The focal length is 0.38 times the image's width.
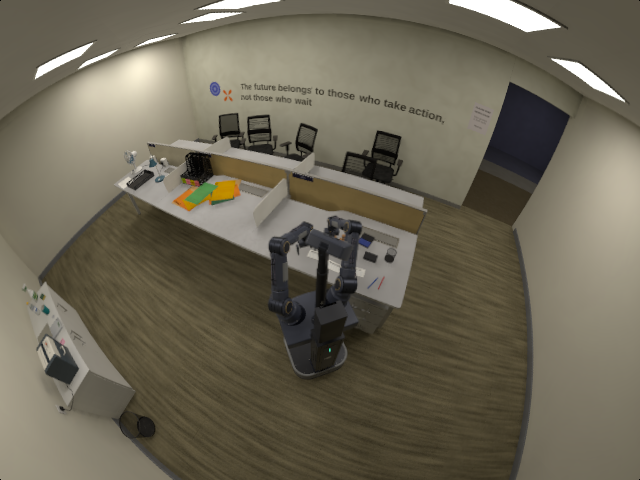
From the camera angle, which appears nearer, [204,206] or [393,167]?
[204,206]

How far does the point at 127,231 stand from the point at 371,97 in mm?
4355

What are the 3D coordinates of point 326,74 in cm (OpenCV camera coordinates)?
(9.9, -252.1, 306.7)

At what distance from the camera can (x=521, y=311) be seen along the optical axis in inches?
91.11

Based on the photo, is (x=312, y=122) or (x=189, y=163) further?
(x=312, y=122)

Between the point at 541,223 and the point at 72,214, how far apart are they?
7.730 metres

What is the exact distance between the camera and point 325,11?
2.163m

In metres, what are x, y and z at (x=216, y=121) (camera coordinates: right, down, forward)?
(-2.286, -2.617, 4.535)

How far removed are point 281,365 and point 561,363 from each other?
9.360 ft

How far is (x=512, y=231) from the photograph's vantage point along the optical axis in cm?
336.3

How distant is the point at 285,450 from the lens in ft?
4.738

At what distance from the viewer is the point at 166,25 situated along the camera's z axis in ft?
5.055

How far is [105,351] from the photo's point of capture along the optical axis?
1.765 m

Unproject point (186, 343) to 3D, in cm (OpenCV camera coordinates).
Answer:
(-135.6, 105.1, 202.9)

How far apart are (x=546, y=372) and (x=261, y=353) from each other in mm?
3027

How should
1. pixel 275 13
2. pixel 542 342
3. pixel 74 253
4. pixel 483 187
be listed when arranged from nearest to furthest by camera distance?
pixel 542 342 → pixel 275 13 → pixel 74 253 → pixel 483 187

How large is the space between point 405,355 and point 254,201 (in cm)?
215.7

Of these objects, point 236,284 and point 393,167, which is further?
point 393,167

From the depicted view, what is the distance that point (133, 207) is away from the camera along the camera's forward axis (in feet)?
11.265

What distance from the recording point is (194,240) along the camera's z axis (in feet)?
9.741

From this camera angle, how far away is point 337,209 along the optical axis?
7.755ft

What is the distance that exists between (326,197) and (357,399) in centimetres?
191.6

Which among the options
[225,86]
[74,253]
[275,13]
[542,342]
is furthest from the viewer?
[225,86]
